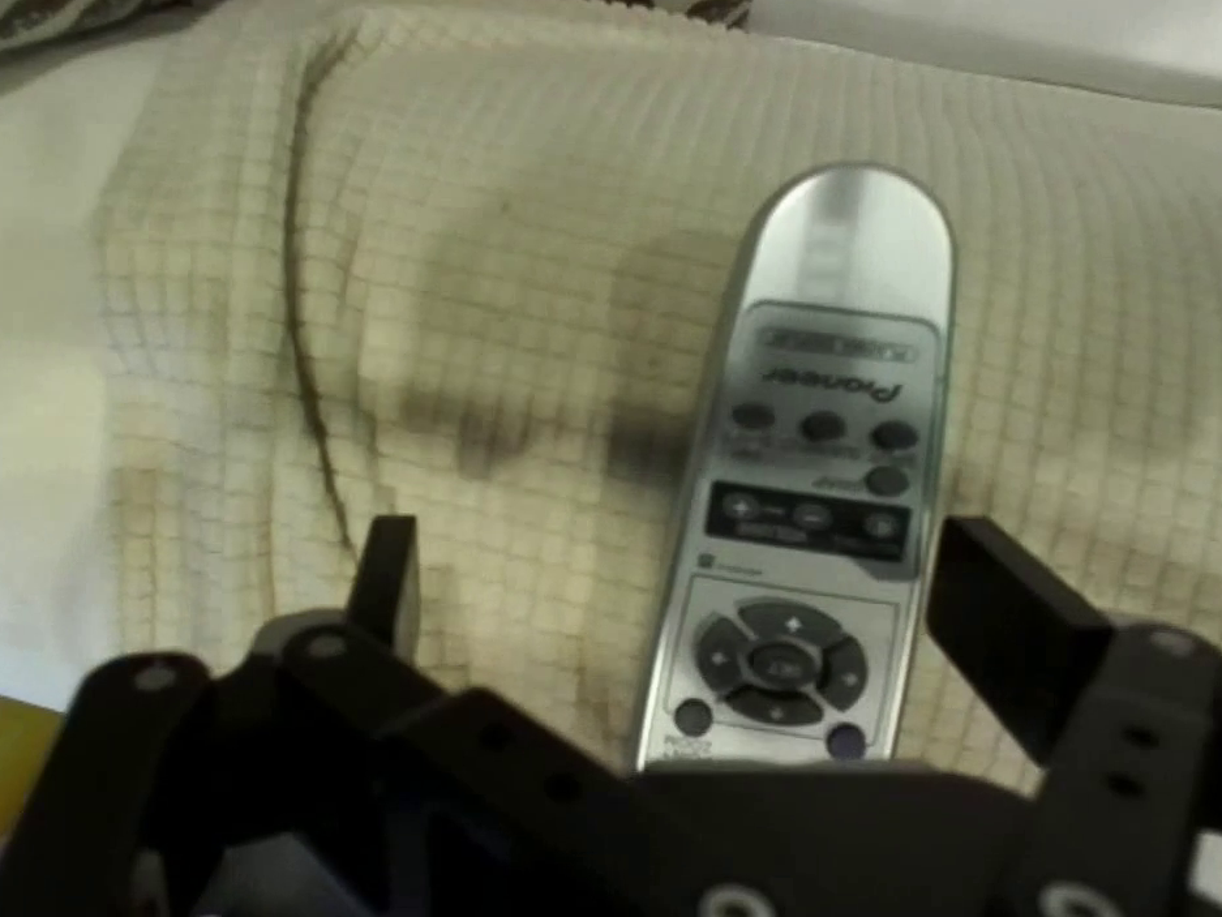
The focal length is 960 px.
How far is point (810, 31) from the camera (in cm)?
35.6
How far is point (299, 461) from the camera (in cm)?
19.1
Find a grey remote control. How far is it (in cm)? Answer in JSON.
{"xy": [809, 551], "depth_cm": 17.1}
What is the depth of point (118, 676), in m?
0.107
